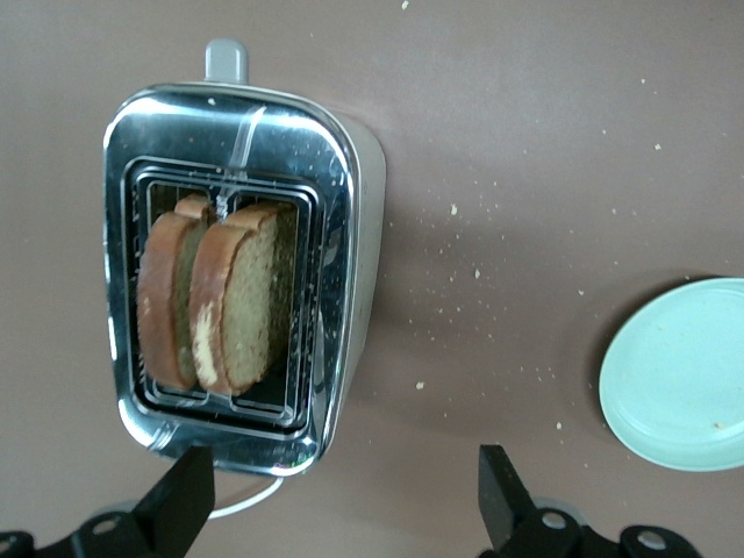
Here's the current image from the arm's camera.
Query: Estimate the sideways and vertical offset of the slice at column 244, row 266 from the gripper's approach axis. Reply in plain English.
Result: The sideways and vertical offset from the gripper's axis to the slice at column 244, row 266 is 2.3 inches left and 2.6 inches up.
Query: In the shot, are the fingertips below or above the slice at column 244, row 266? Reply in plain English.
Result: In the shot, the fingertips are below the slice at column 244, row 266.
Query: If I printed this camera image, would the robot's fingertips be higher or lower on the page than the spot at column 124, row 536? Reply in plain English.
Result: The robot's fingertips are higher in the camera image.
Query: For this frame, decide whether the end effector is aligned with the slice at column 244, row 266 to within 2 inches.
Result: No.
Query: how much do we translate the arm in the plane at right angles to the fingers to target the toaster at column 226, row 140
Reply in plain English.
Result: Lining up the fingers on the toaster at column 226, row 140 means moving them 2.7 inches left and 5.2 inches up.
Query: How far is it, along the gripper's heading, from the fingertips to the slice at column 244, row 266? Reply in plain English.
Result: Along the gripper's pointing direction, the slice at column 244, row 266 lies ahead of the fingertips by 3.1 inches.
